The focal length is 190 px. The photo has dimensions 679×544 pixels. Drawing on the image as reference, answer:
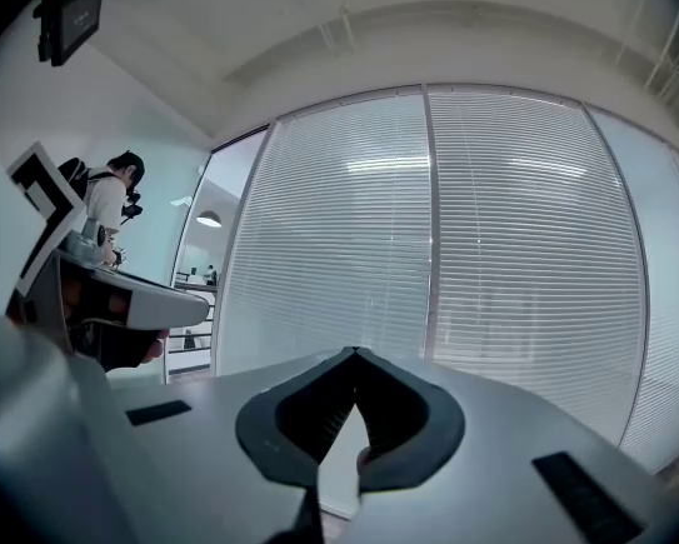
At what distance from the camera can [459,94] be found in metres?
0.65

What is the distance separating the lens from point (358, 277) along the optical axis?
73.5cm

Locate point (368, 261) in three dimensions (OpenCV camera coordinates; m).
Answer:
(0.112, -0.038, 0.728)

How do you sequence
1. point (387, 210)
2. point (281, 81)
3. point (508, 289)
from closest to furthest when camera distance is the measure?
1. point (508, 289)
2. point (387, 210)
3. point (281, 81)

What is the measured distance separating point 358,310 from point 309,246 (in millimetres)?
353

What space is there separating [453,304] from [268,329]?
0.79 metres

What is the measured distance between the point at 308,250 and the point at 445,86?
121.2cm

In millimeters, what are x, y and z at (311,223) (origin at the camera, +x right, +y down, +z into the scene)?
(-129, -225, 854)

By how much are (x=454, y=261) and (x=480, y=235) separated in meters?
0.14

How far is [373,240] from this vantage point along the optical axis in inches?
28.84

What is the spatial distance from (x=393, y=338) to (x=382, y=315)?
0.09 metres

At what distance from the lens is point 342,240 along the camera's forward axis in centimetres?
78.4

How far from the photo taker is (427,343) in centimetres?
61.0

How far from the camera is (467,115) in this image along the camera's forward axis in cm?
62.6

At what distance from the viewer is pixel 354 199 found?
79.2cm

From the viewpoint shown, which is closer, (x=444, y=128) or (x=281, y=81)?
(x=444, y=128)

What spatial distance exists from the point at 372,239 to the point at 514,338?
648 millimetres

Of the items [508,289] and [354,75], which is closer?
[508,289]

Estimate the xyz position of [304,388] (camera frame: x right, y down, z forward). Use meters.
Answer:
(-0.016, 0.051, 0.076)

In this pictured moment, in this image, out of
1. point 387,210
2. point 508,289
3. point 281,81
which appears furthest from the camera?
point 281,81

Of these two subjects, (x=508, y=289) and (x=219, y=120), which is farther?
(x=219, y=120)

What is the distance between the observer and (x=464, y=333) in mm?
568

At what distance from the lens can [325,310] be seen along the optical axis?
76.5 centimetres
